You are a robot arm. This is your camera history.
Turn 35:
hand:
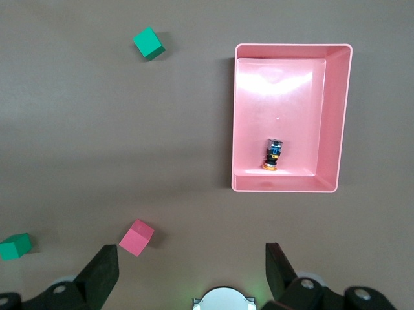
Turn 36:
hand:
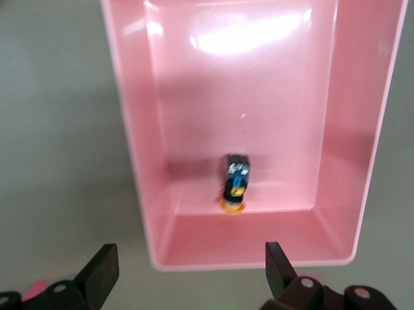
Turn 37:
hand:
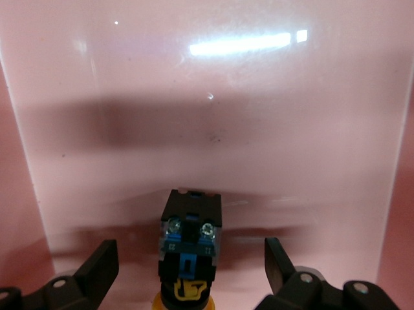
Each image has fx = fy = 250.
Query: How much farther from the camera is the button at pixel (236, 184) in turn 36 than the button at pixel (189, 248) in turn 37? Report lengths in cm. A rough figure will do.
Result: 22 centimeters
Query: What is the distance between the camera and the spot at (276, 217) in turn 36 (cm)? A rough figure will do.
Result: Roughly 37 centimeters
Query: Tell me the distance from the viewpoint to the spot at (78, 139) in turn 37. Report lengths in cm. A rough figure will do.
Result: Roughly 14 centimeters
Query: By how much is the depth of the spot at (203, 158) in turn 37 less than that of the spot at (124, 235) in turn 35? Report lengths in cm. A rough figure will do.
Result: 57 centimeters
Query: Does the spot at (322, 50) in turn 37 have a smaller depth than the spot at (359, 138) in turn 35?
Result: Yes
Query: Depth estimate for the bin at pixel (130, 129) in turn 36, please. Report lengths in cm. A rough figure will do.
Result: Roughly 25 centimeters
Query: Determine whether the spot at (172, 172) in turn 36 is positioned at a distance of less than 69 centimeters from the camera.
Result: Yes
